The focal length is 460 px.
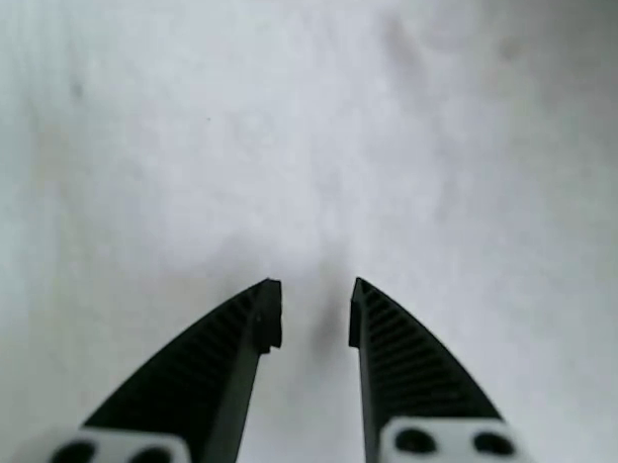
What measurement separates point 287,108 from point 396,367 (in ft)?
0.27

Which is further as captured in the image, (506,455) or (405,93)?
(405,93)

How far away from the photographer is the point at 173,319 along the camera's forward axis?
0.14m

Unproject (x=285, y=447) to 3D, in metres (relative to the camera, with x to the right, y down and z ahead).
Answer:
(-0.007, 0.063, 0.135)

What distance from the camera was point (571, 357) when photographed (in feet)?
0.41

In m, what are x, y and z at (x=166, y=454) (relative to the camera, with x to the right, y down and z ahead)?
(-0.022, 0.035, 0.072)

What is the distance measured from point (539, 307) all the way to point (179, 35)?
0.13 metres

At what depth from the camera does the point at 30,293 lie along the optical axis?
15.0 cm

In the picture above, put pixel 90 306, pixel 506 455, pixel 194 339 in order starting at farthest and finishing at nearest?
1. pixel 90 306
2. pixel 194 339
3. pixel 506 455

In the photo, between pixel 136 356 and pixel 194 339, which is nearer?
pixel 194 339

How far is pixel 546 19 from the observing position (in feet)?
0.42

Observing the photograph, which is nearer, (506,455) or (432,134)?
(506,455)

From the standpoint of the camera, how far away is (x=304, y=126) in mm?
137

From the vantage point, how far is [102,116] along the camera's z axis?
0.483ft

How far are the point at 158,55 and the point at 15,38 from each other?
0.05m

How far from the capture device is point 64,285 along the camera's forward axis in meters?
0.15

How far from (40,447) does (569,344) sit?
0.12 m

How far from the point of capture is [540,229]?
0.13 meters

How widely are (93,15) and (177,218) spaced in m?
0.07

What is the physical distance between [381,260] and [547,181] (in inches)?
1.96

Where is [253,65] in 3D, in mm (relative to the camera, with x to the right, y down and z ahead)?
(-17, -51, 140)

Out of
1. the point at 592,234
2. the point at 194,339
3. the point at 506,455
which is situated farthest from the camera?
the point at 592,234

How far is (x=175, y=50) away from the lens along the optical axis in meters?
0.14
